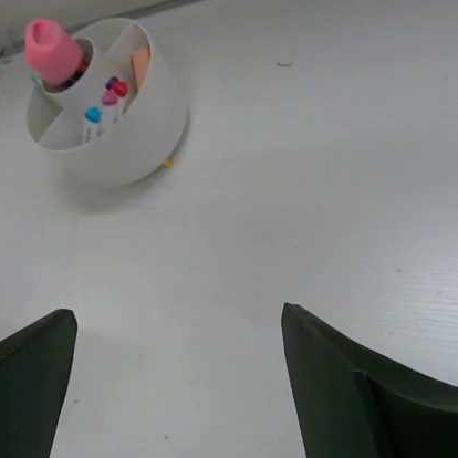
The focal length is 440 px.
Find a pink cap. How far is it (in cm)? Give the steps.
Pixel: (52, 52)
Edge pixels: (32, 67), (66, 33)
Span in pixels = sqrt((66 - 32)**2 + (67 - 33)**2) = 48 px
True span ~ 4.1 cm
Distance = focal length * true span / span in pixels = 440 * 4.1 / 48 = 37.6 cm
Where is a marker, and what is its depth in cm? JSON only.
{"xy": [92, 121], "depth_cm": 35.5}
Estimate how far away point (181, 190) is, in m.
0.440
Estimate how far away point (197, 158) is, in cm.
44.5
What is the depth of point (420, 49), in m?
0.376
